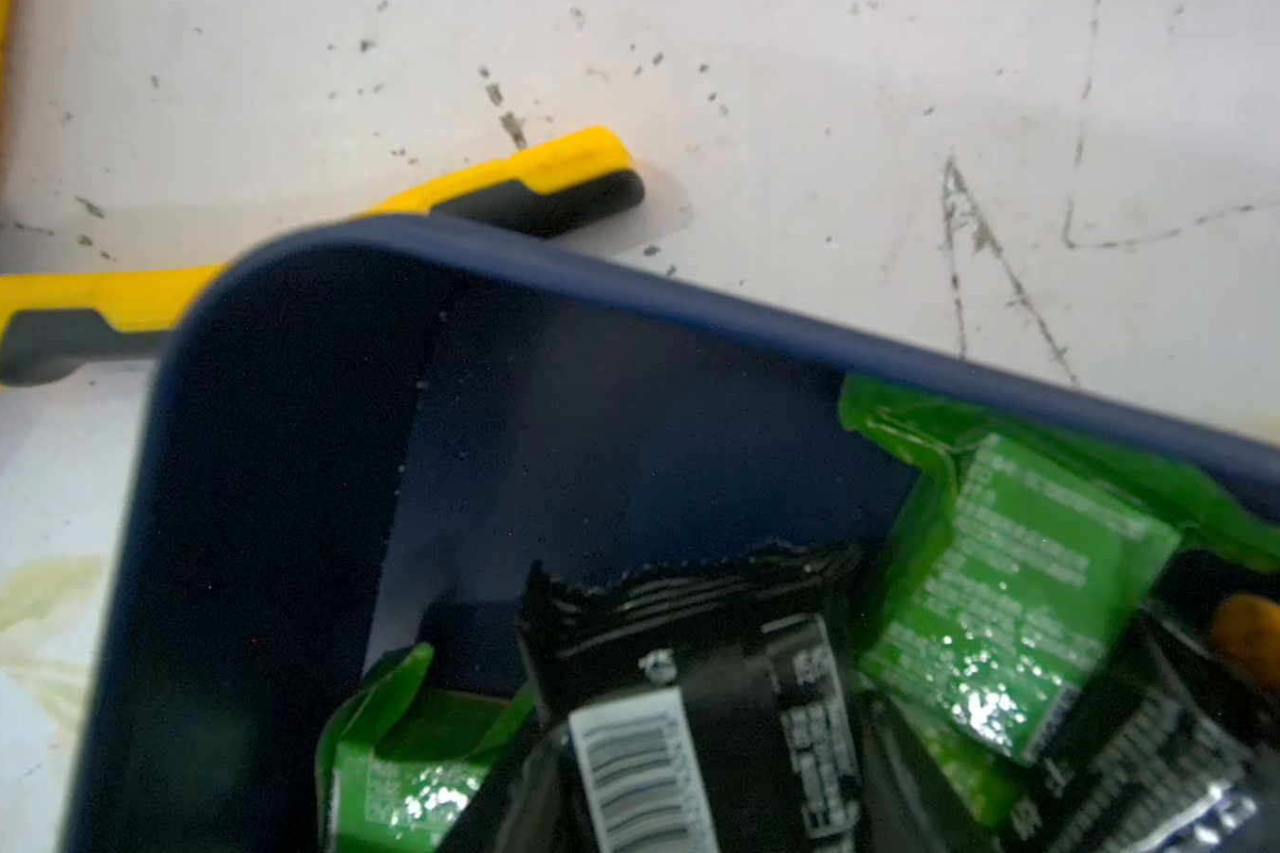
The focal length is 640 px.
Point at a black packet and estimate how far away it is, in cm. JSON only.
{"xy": [684, 665], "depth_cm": 8.0}
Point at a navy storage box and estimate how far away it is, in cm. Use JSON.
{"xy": [446, 402], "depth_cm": 11.5}
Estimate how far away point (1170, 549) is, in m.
0.094
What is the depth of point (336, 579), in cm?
10.0
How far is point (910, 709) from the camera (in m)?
0.099
